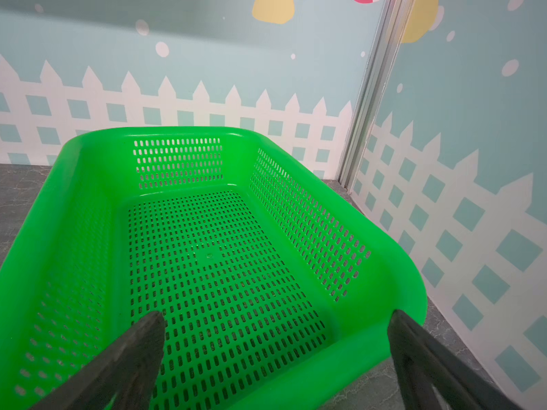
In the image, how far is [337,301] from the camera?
9.56 inches

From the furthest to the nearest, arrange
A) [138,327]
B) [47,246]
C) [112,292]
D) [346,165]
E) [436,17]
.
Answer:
1. [346,165]
2. [436,17]
3. [112,292]
4. [47,246]
5. [138,327]

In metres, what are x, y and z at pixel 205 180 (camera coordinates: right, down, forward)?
(-0.120, -0.042, 0.405)

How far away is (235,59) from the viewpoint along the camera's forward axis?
0.415 meters

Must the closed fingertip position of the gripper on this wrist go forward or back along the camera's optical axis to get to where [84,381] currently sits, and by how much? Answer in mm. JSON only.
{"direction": "back", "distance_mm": 32}

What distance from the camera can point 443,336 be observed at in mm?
254

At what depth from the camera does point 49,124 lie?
16.40 inches

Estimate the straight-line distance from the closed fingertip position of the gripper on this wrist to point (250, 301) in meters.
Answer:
0.164

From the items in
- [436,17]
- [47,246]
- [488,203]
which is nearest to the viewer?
[47,246]

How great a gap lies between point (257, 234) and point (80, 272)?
198 mm

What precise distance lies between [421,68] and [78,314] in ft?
1.622

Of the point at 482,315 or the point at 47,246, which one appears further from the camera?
the point at 482,315

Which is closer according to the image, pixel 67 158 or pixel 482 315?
pixel 67 158

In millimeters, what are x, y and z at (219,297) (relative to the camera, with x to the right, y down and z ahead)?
(-57, 90, 246)

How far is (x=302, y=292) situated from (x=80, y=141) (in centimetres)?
31.7

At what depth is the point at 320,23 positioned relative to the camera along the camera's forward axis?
40.6cm

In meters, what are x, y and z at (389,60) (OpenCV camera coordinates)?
(0.220, -0.257, 0.425)

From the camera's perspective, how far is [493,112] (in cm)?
25.4

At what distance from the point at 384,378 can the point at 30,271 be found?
0.905 ft

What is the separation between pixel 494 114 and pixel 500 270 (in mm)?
162

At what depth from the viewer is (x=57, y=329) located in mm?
141

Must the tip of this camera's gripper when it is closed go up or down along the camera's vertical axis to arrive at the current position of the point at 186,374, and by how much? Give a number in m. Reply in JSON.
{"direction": "down", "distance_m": 0.079}

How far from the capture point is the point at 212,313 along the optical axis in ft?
0.755

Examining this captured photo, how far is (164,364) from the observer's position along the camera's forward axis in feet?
0.628

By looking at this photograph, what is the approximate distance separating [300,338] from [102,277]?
0.638 feet

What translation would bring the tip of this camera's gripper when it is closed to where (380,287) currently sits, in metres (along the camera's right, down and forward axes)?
(0.091, 0.018, 0.100)
